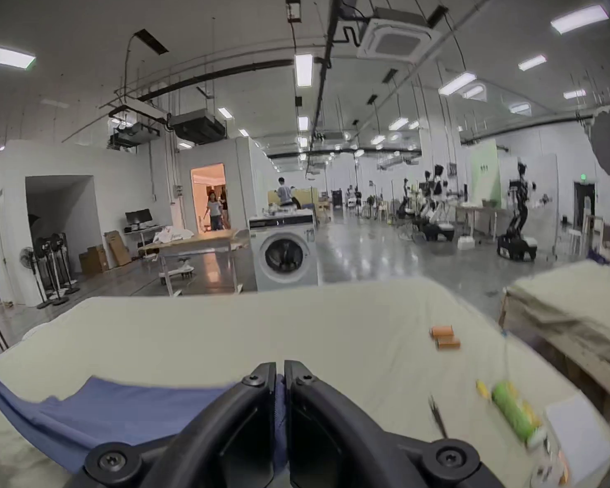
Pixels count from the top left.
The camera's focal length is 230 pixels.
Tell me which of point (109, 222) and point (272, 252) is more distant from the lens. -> Point (109, 222)
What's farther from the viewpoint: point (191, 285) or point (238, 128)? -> Point (238, 128)
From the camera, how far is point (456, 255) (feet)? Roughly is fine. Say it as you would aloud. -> Eleven feet
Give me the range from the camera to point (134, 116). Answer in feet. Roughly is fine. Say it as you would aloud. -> Fifteen feet
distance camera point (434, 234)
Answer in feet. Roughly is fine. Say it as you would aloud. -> Fourteen feet
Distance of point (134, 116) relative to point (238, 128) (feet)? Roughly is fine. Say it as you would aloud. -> Thirteen feet
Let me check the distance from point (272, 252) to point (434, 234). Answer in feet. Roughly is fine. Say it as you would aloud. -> Twelve feet
